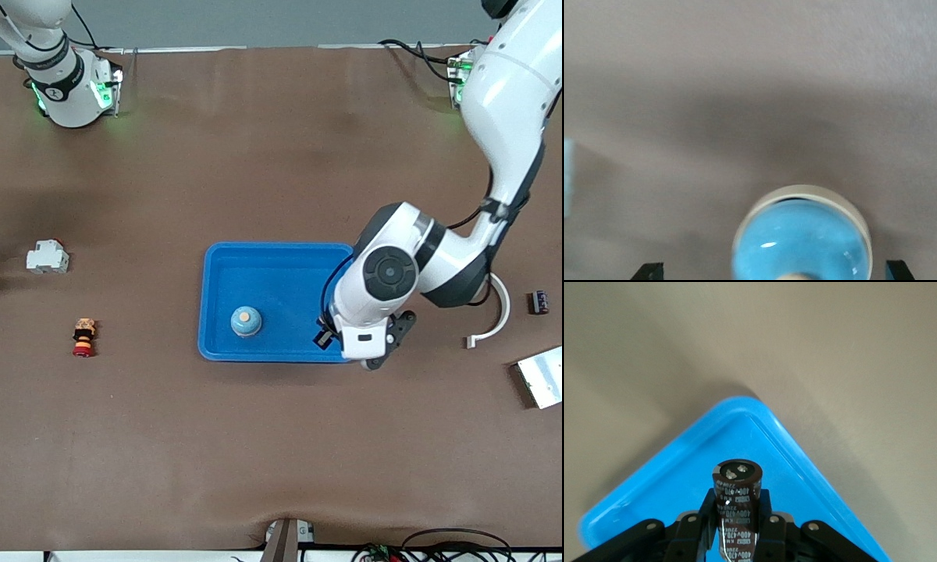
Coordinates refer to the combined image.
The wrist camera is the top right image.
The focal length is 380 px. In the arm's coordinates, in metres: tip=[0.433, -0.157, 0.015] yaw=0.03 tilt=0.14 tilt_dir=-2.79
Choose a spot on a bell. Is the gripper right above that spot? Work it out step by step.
Bell: pixel (803, 271)
Spot straight below the gripper: (774, 268)
Offset right in the image ≈ 0.015 m
Offset up in the image ≈ 0.010 m
Image right, in the arm's axes = (cos(yaw), sin(yaw)) = (cos(0.03), sin(0.03)) = (1.000, 0.030)
Image up, in the arm's axes = (-sin(yaw), cos(yaw)) = (-0.030, 1.000)
Move = offset right × image right + offset up × image up = 0.015 × (1.000, 0.030) + 0.010 × (-0.030, 1.000) = (0.015, 0.010) m
New position = tip + move = (0.433, -0.157) + (0.015, 0.010) = (0.448, -0.147) m
Distance to move = √(0.015² + 0.010²) = 0.018 m
Lined up (within 0.02 m)? 0.018 < 0.02, so yes
